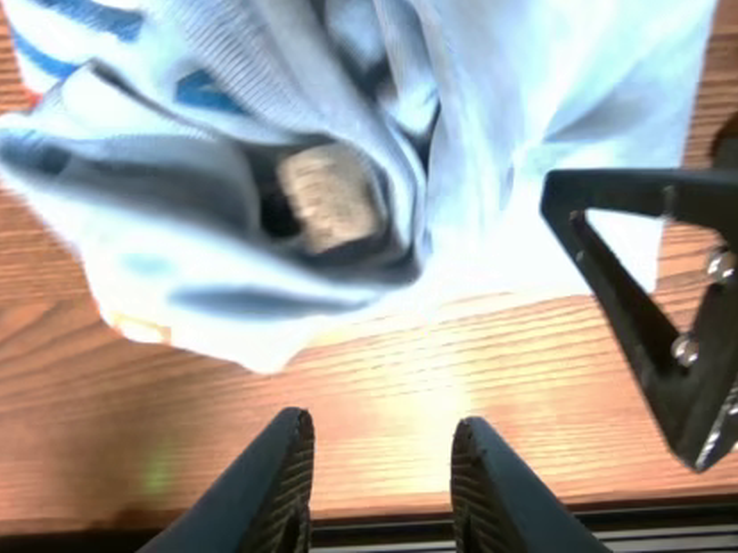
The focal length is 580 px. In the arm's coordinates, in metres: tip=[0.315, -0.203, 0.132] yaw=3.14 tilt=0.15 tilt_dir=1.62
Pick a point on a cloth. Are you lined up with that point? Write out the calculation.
Cloth: at (466, 43)
Spot straight below the gripper: (382, 140)
Offset right in the image ≈ 0.024 m
Offset up in the image ≈ 0.033 m
Image right, in the arm's axes = (cos(yaw), sin(yaw)) = (cos(3.14), sin(3.14)) = (-1.000, 0.002)
Image up, in the arm's axes = (-sin(yaw), cos(yaw)) = (-0.002, -1.000)
Move = offset right * image right + offset up * image up = 0.024 * (-1.000, 0.002) + 0.033 * (-0.002, -1.000) = (-0.024, -0.033) m
Target = tip + move = (0.315, -0.203) + (-0.024, -0.033) = (0.291, -0.236) m
Distance to move = sqrt((-0.024)^2 + (-0.033)^2) = 0.041 m
Lined up (within 0.02 m)? 0.041 >= 0.02, so no
